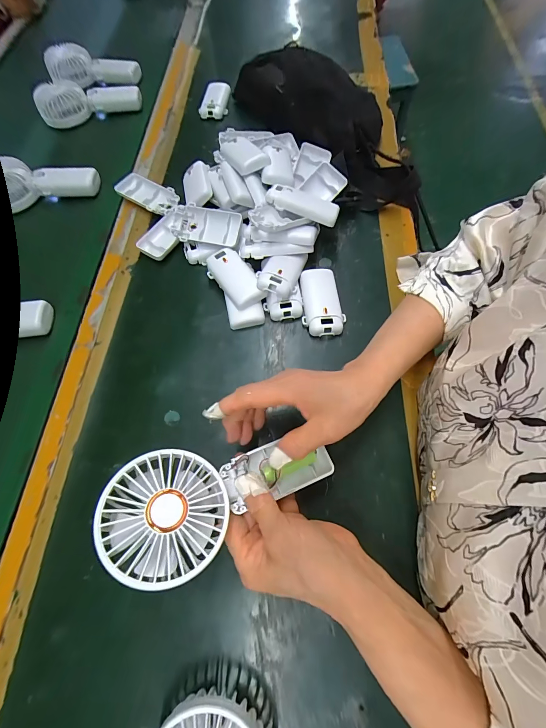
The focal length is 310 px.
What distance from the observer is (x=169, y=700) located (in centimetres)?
25.7

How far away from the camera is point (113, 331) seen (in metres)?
0.387

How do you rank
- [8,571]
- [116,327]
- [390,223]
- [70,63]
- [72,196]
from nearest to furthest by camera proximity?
[8,571], [116,327], [390,223], [72,196], [70,63]

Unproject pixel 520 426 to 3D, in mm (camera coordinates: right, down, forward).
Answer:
(152, 38, 193)

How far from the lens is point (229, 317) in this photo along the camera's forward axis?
0.386 meters

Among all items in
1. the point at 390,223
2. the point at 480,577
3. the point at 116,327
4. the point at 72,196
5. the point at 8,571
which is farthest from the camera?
the point at 72,196

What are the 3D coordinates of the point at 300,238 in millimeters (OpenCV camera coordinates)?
(34, -156, 392)

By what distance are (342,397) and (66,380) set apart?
317 millimetres

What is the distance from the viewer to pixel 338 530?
0.235 m

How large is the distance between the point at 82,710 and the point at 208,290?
0.411 meters

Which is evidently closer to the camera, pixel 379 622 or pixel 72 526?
pixel 379 622

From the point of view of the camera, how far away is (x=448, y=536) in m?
0.210

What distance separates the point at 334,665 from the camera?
0.257 meters

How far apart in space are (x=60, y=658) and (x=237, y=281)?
1.283 feet

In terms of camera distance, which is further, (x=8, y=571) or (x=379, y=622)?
(x=8, y=571)

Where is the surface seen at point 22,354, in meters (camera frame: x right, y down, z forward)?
(-0.314, -0.012, 0.394)

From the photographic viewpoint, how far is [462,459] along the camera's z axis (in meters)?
0.224

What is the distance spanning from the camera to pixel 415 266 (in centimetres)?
39.7

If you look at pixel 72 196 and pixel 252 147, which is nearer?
pixel 252 147

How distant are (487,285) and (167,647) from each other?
0.419 m

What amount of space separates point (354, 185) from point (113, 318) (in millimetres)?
388

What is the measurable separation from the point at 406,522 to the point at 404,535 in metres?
0.011

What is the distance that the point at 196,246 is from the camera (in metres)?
0.423
